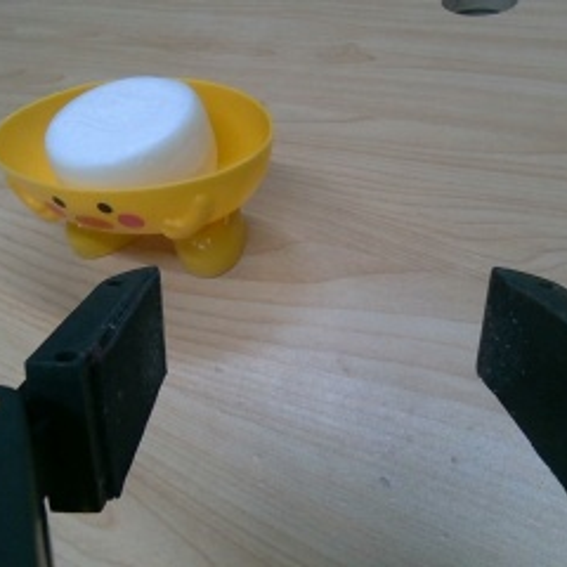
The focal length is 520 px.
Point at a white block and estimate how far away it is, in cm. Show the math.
Position in the image: (131, 131)
Edges: (48, 131), (209, 131)
Span in pixels = 209 - 48 = 161 px
Physical span ~ 6.2 cm
Depth = focal length * physical span / span in pixels = 520 * 6.2 / 161 = 20.0 cm
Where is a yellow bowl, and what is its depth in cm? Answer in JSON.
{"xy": [128, 206], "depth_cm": 18.3}
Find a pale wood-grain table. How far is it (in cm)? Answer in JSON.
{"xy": [440, 142], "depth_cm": 25.8}
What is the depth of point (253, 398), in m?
0.184
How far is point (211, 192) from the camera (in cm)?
18.2
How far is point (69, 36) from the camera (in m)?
0.415
